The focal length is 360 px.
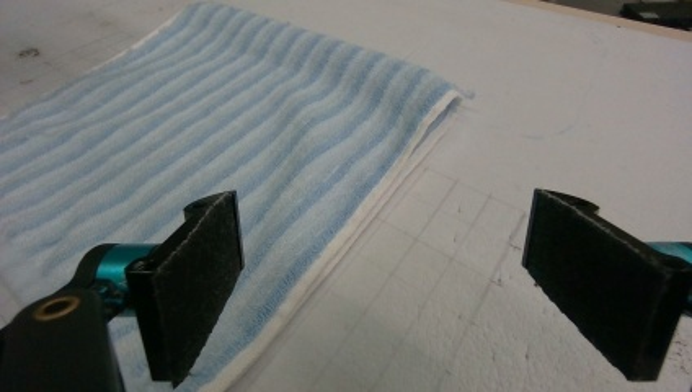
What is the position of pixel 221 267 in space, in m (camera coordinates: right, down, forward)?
(-0.031, 0.018, 0.090)

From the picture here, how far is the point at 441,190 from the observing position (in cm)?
19.8

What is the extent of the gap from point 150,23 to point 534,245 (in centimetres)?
40.1

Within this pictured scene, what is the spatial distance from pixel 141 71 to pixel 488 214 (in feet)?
0.942

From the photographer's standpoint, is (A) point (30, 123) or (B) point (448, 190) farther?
(A) point (30, 123)

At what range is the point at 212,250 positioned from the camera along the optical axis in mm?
86

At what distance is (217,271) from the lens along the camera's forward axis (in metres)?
0.088

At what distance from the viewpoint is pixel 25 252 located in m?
0.177

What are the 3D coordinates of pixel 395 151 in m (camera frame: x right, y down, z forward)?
(0.032, -0.028, 0.219)

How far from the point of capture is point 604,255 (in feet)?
0.240

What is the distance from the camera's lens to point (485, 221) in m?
0.184

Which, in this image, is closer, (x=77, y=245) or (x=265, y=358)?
(x=265, y=358)

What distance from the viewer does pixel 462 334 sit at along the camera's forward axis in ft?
0.484

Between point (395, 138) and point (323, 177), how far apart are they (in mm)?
56

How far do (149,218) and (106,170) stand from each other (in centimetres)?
5.3

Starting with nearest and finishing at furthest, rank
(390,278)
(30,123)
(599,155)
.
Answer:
(390,278), (599,155), (30,123)

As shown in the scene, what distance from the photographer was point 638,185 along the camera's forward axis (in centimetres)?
19.5

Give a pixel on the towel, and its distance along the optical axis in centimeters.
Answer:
(203,129), 23.6 centimeters
